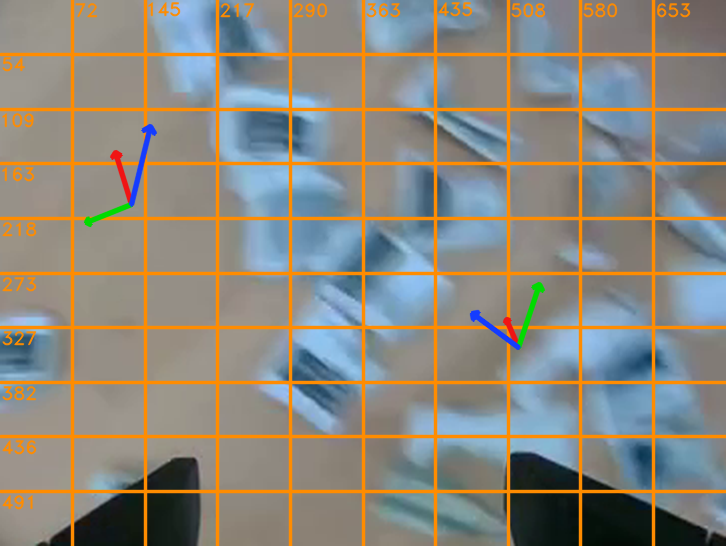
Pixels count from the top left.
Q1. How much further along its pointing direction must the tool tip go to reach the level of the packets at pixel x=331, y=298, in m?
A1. 0.223

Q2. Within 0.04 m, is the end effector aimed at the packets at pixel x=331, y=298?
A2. Yes.

